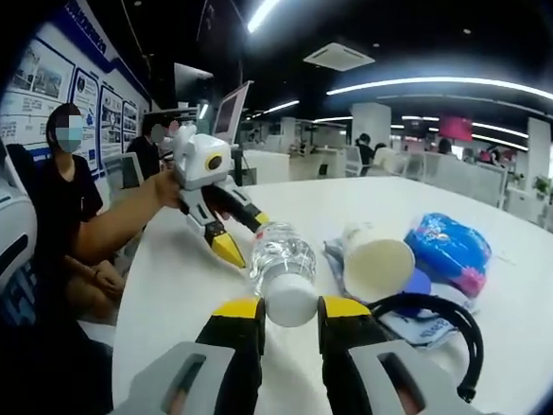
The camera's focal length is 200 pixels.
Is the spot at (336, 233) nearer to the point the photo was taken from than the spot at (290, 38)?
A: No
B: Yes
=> B
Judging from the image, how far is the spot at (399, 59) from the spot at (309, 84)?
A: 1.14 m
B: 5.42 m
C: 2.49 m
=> C
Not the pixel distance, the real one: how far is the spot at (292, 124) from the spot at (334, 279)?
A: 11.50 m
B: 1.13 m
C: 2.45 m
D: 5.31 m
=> D
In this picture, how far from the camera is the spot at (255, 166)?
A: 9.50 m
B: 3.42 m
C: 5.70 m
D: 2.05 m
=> D
